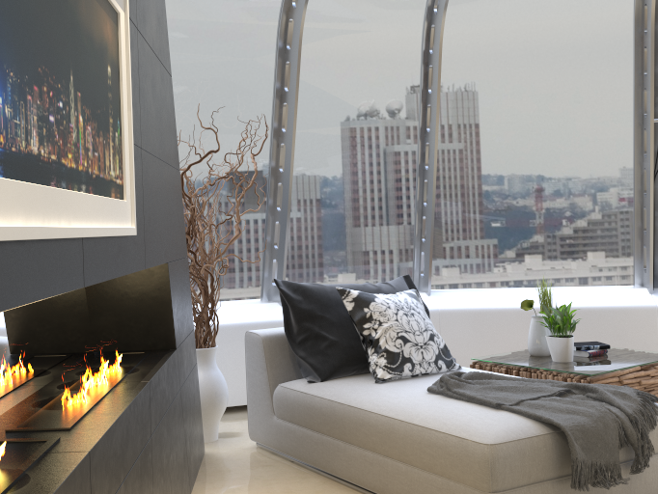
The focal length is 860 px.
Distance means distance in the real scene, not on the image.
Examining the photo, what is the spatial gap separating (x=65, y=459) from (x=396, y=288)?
134 inches

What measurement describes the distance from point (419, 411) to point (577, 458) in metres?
0.71

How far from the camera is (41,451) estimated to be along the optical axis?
2.08m

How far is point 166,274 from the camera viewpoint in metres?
3.68

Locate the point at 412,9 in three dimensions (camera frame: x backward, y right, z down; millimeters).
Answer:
(-6354, 621, -1771)

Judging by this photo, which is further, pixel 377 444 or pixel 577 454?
pixel 377 444

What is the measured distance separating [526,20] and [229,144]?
7.81 feet

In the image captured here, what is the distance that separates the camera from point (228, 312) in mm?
6216

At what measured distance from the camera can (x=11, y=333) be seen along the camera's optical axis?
2.65m

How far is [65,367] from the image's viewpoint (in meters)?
2.70

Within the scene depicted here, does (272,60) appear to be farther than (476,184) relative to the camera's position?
No

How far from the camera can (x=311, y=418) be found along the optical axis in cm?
452

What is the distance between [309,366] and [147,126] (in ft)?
6.64

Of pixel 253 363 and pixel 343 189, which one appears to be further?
pixel 343 189

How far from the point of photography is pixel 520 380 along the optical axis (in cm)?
429

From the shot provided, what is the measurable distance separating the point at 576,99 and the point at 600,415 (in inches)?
134

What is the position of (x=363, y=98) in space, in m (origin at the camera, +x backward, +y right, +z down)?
(-6.47, 0.26, -1.12)

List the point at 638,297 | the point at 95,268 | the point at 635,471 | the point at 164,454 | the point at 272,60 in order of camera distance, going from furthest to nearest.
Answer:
the point at 638,297 → the point at 272,60 → the point at 635,471 → the point at 164,454 → the point at 95,268

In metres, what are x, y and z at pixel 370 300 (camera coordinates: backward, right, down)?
(-4.80, 0.23, 0.30)

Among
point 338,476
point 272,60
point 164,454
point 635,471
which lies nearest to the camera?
point 164,454

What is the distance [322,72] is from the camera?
20.6ft

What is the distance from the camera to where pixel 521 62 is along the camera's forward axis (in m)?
6.49

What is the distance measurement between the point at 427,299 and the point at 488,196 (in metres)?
0.95
